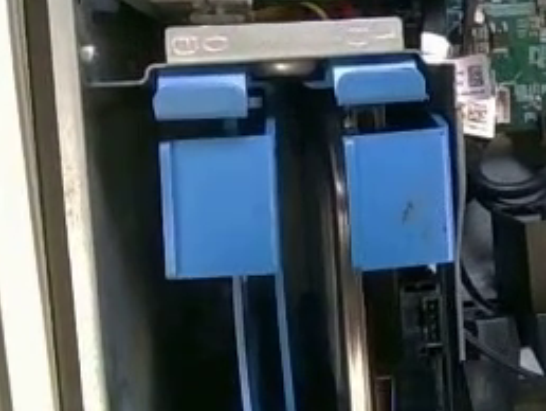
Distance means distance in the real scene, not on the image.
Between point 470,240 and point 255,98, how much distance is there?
15.9 cm

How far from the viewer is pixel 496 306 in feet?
0.833

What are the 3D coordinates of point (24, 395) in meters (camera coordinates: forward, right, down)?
(0.336, -0.093, 0.071)

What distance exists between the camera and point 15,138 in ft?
1.051

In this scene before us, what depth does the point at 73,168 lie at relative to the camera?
0.145 metres

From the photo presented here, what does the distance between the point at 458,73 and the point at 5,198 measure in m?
0.180

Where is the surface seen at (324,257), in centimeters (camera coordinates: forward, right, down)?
(17.7, 1.1, 1.1)

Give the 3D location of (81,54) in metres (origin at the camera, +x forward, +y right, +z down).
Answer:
(0.147, -0.033, -0.026)

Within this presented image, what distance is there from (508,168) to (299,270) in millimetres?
135

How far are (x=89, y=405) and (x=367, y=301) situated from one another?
56mm

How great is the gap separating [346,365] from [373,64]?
2.45 inches

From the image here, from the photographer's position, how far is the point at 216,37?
155 millimetres

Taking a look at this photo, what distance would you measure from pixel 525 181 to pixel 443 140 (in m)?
0.154

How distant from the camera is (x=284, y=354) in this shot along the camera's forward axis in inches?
8.02

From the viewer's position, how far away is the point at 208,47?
155 millimetres

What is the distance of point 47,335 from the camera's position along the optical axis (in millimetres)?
332

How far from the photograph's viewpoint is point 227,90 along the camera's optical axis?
0.499 ft

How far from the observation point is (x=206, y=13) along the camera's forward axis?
217 millimetres
